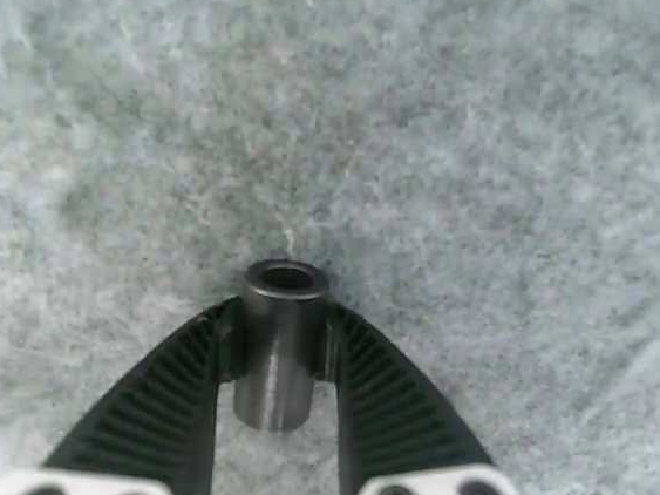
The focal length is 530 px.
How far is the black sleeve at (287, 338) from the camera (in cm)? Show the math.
True span: about 3.8 cm
Edges: (280, 431), (293, 262)
Span in the image = sqrt((293 - 280)^2 + (431 - 262)^2) = 169 px
Distance from the camera = focal length * true span / span in the image = 530 * 3.8 / 169 = 11.9 cm
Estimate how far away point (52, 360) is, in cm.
13.3
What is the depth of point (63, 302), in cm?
12.8
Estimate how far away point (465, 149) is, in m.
0.11
